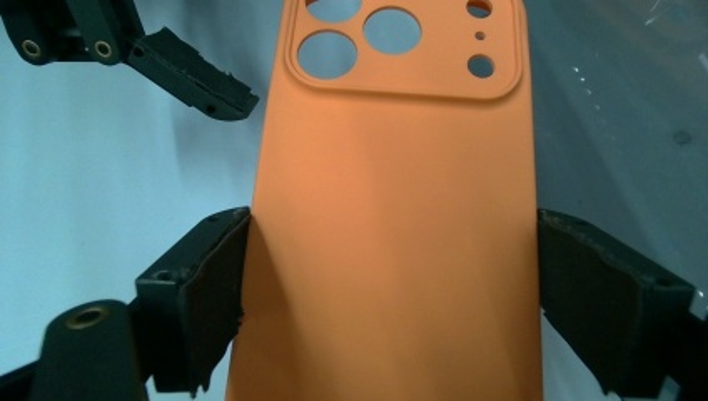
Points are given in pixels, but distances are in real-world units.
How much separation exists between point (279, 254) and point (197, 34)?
0.540ft

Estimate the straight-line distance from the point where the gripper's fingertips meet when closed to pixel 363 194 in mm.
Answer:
33

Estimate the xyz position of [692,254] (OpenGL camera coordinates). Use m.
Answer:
(0.141, -0.023, -0.150)

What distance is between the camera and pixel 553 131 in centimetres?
16.9

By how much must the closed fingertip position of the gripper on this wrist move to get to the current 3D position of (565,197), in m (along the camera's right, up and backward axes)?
(0.084, 0.008, -0.046)

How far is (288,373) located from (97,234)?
131 millimetres

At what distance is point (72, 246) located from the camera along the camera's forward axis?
0.16 metres

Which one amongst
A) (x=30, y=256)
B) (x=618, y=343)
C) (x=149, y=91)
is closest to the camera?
(x=618, y=343)

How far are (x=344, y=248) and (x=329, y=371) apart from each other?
0.03 metres

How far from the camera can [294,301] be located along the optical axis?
7.7 centimetres

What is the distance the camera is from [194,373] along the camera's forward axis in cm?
6.2

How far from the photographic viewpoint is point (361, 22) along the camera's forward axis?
0.09 metres

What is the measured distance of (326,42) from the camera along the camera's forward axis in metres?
0.19

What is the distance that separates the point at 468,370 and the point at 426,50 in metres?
0.07

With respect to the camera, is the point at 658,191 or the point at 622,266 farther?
the point at 658,191

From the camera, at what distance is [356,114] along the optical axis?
0.278 feet

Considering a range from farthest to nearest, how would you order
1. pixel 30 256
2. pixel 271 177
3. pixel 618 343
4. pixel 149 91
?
pixel 149 91 → pixel 30 256 → pixel 271 177 → pixel 618 343

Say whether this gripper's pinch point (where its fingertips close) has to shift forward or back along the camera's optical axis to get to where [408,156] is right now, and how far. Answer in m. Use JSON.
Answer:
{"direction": "back", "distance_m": 0.030}

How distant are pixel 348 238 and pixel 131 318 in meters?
0.04

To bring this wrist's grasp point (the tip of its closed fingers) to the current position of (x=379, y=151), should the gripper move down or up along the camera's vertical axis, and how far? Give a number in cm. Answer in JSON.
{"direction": "up", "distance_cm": 1.8}

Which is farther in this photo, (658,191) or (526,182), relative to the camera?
(658,191)

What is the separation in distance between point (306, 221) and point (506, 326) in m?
0.05

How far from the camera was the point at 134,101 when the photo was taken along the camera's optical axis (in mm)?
179

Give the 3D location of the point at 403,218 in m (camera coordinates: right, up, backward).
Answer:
(0.011, -0.004, -0.080)

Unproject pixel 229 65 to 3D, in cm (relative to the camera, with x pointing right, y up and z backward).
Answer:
(-6.3, 6.9, -18.5)

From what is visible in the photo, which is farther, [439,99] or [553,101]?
[553,101]

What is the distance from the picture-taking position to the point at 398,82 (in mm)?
85
